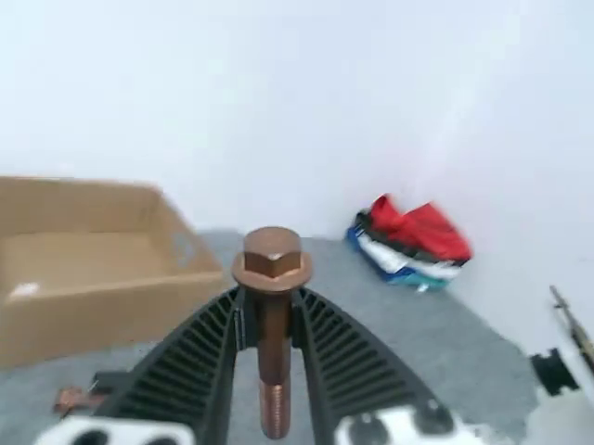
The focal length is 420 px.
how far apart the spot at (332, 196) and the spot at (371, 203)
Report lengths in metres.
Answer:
0.099 m
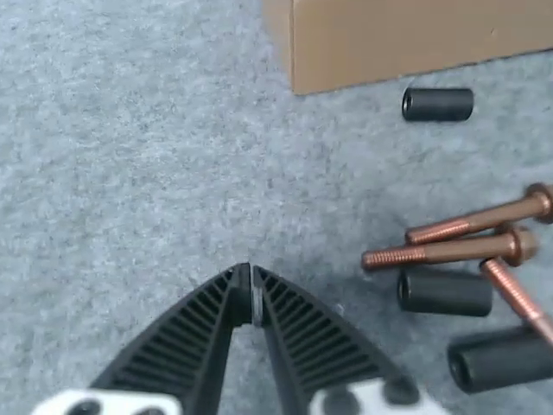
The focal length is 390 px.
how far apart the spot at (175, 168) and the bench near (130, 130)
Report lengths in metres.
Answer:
0.025 m
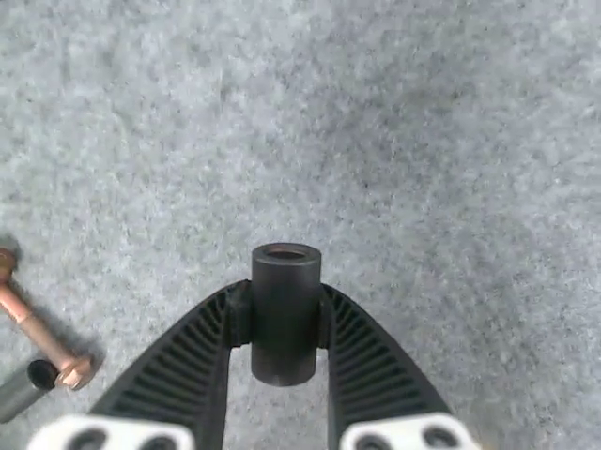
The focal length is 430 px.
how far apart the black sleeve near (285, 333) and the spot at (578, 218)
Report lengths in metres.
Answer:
0.150 m
